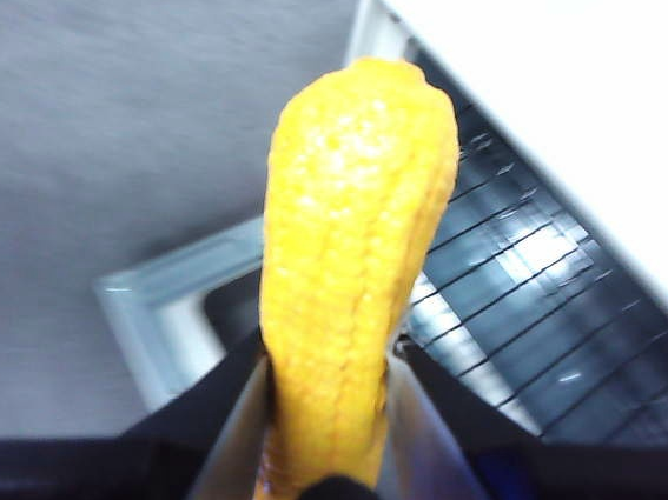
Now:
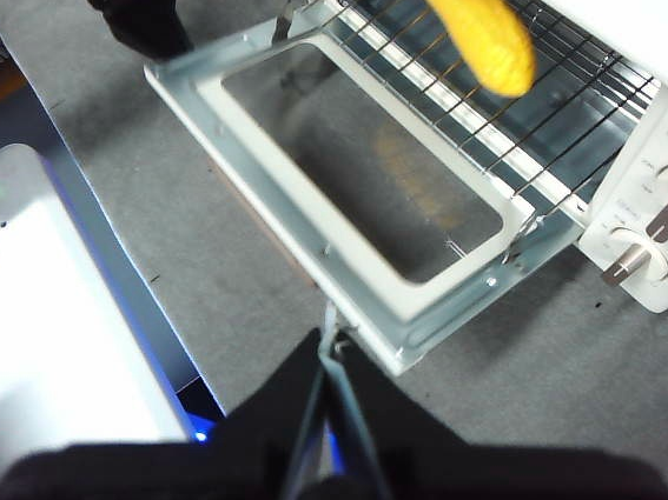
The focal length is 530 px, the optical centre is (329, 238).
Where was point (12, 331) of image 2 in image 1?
out of view
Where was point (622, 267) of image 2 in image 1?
out of view
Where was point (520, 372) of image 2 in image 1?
out of view
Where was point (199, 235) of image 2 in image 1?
hidden
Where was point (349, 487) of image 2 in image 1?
on the gripper
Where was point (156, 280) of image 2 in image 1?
out of view
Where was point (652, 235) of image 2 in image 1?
out of view
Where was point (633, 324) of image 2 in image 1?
out of view
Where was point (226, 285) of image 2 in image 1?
out of view
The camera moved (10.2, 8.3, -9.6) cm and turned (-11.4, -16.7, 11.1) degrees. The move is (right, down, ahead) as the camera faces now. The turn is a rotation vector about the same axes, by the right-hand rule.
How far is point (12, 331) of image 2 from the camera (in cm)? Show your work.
Match in image 1: out of view, so can't triangulate
Depth by eye: about 43.7 cm
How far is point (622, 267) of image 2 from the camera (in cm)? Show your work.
Match in image 1: out of view, so can't triangulate
Depth by eye: about 28.4 cm
